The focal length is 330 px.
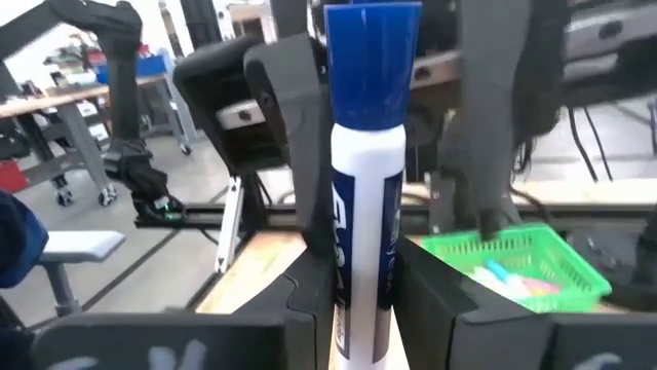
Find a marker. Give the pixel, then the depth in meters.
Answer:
(365, 154), 0.069 meters

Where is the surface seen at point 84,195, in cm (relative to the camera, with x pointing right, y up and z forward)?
(-239.1, -9.5, 322.2)

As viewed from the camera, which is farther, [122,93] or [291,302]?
[122,93]

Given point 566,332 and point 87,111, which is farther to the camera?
point 87,111

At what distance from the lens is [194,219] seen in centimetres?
63.7

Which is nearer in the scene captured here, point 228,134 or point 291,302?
point 291,302

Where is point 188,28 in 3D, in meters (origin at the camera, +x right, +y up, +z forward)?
(-0.194, 0.217, 0.454)

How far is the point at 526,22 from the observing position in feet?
0.30

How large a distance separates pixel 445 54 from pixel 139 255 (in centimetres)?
245.9

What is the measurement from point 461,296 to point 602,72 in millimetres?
118

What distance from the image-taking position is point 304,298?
0.06 meters

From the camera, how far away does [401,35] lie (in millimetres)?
61

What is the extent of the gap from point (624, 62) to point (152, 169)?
0.69 m

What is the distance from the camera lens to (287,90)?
0.11m

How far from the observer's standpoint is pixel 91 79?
10.438 ft

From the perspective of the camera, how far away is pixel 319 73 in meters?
0.11

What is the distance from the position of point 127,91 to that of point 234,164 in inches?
23.30

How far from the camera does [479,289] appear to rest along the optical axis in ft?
0.22
